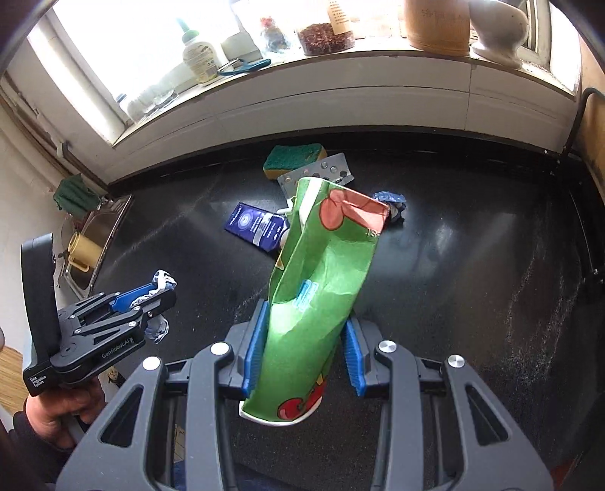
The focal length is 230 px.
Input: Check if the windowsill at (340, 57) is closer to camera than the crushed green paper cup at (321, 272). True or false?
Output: False
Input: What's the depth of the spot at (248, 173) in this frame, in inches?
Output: 16.8
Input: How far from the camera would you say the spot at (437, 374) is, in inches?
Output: 2.5
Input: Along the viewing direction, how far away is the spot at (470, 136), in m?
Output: 0.269
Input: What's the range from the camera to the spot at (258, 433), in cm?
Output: 21.1
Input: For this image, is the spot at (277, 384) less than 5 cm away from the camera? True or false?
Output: False
